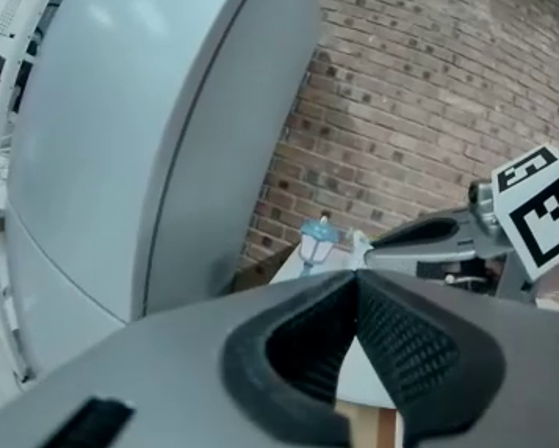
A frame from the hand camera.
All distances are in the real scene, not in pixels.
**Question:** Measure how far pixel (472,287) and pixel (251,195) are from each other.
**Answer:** 0.685 m

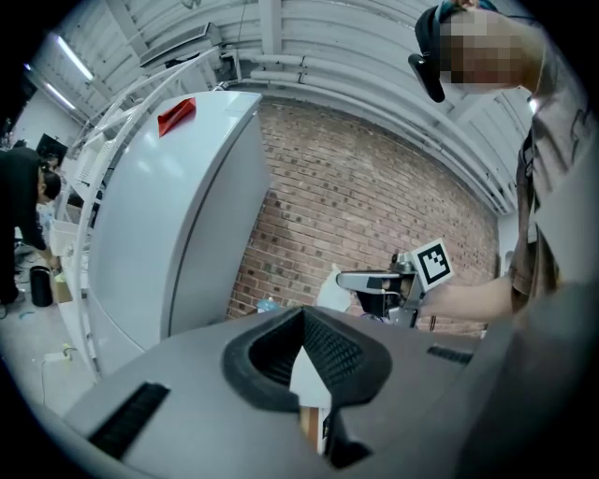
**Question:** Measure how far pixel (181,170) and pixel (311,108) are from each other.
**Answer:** 1.390 m

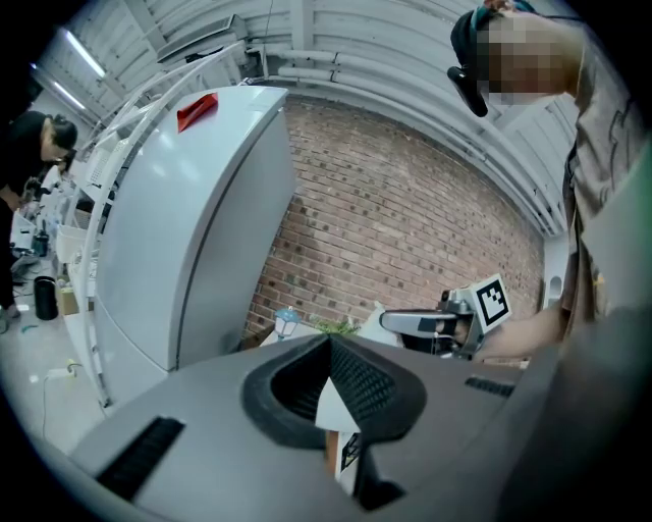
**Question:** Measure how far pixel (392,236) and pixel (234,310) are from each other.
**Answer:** 0.944 m

